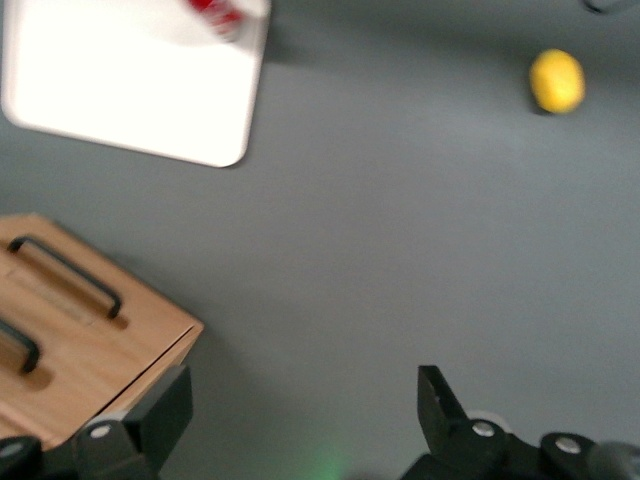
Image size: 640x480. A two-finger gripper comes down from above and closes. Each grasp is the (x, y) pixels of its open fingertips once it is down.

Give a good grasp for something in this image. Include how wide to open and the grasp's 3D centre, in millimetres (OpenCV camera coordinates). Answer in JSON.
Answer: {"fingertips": [[522, 94], [583, 77]], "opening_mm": 86, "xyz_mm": [329, -223, 552]}

